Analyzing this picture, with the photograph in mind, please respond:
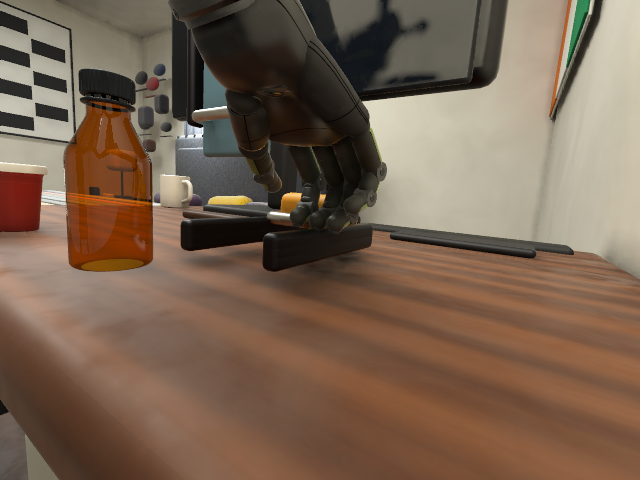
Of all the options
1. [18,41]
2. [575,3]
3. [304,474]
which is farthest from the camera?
[18,41]

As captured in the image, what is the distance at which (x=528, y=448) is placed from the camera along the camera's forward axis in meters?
0.081

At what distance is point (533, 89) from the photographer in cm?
194.6

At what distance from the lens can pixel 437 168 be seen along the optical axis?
7.524 feet

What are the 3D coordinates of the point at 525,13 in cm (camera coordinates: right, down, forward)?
(128.8, -142.0, 193.5)

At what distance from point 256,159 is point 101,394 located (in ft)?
0.581

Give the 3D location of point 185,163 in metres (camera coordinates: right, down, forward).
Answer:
(-1.404, -0.798, 3.221)

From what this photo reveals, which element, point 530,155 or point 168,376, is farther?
point 530,155

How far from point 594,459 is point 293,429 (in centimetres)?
7.7

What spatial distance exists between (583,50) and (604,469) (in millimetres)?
1540

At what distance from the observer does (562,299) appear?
0.218 m

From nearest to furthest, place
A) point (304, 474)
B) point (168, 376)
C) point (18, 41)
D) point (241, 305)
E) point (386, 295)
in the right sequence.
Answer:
point (304, 474) → point (168, 376) → point (241, 305) → point (386, 295) → point (18, 41)

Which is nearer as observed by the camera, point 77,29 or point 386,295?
point 386,295

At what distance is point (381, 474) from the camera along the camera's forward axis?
7.0 centimetres

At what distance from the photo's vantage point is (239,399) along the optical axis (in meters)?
0.092

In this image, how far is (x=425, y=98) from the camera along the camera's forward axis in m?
2.296

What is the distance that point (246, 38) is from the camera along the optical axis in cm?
13.6

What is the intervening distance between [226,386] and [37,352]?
3.01 inches

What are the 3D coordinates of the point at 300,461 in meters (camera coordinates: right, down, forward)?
(-0.005, 0.052, 0.072)

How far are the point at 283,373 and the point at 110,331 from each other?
0.078m

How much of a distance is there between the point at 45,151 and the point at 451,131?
425.2 centimetres

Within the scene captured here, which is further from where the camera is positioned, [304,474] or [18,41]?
[18,41]

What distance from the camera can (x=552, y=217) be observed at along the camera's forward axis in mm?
1243
